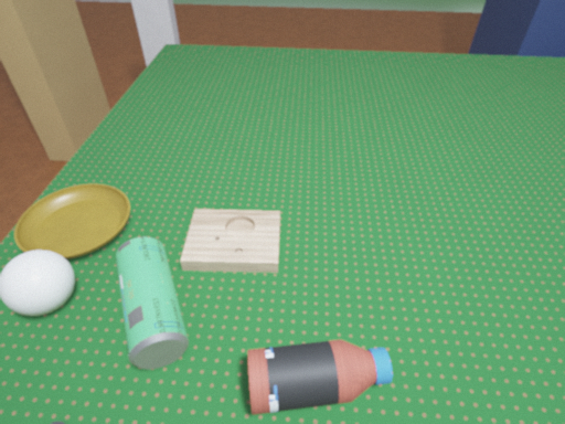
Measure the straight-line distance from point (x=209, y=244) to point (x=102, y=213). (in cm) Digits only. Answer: 17.0
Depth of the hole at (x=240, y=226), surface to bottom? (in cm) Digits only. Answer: 0.8
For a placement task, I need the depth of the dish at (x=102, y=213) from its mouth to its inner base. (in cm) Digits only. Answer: 1.5
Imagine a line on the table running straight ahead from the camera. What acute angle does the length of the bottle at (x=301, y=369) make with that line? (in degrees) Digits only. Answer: 82
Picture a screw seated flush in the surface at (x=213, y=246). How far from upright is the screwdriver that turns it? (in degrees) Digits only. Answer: 1
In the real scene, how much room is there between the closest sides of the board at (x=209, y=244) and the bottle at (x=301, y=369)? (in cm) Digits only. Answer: 10.9
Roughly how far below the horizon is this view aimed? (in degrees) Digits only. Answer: 43
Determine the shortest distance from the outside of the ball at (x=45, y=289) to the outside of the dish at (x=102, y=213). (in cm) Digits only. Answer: 1.3
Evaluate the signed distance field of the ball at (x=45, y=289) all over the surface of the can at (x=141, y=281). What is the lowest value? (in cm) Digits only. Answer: 4.3
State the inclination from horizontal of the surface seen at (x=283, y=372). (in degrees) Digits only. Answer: 15
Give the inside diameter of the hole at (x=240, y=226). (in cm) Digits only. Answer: 3.8
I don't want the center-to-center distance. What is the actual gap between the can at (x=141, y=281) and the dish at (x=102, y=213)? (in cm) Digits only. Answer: 4.1
